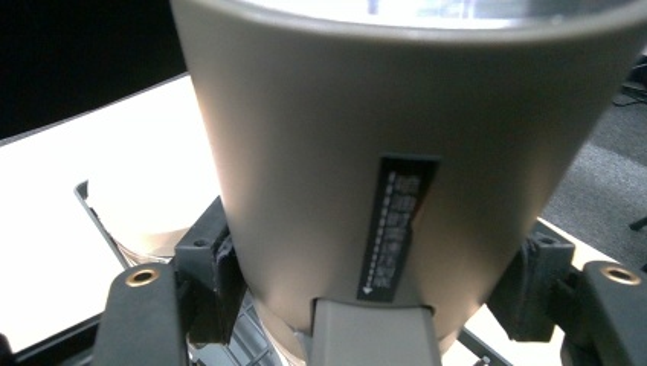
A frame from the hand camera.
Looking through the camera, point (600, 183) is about 118.6 centimetres away.
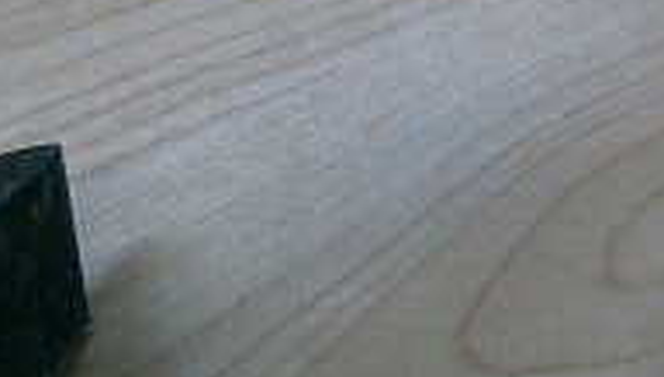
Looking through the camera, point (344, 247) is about 10.0 centimetres away.
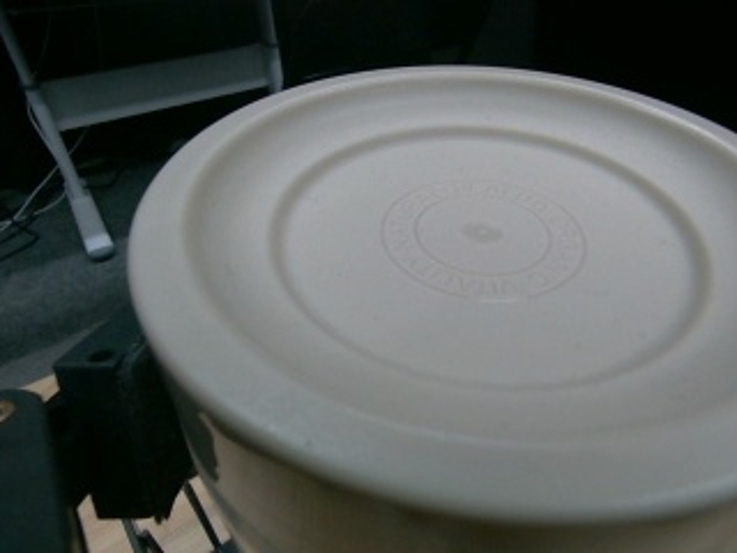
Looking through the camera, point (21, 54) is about 145.5 centimetres away.
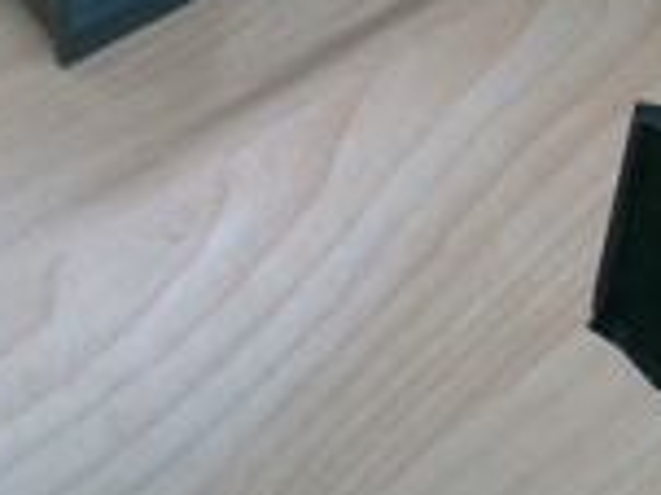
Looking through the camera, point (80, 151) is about 24.2 centimetres away.
